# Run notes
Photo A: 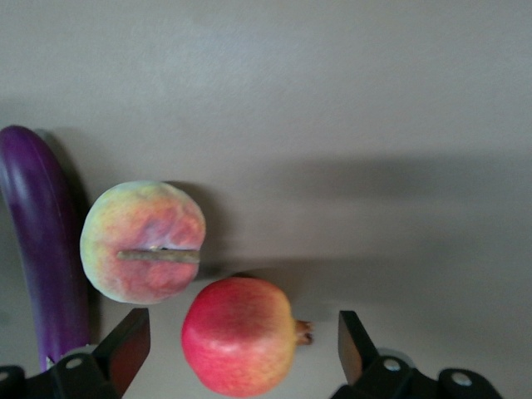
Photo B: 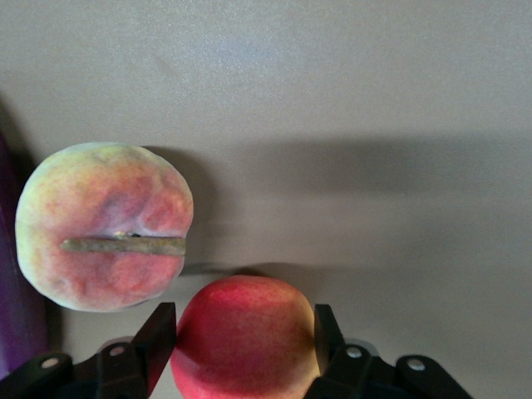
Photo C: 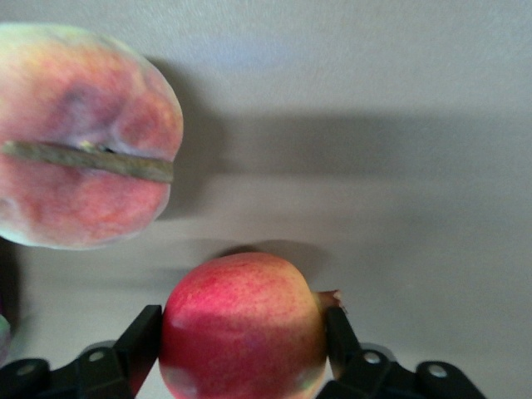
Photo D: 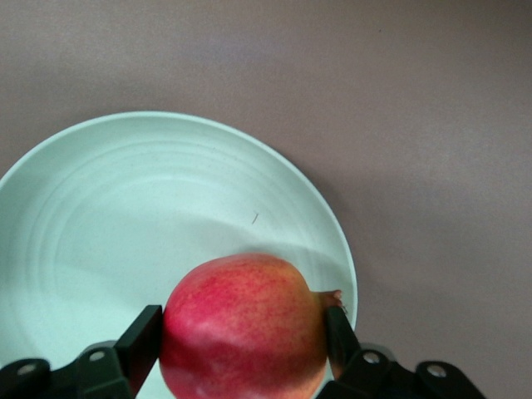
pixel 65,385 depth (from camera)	10 centimetres
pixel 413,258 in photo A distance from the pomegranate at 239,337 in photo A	14 centimetres
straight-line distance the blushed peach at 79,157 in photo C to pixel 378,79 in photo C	13 centimetres
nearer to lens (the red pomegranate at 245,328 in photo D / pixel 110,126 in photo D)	the red pomegranate at 245,328 in photo D
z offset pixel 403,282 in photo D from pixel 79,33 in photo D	3 centimetres
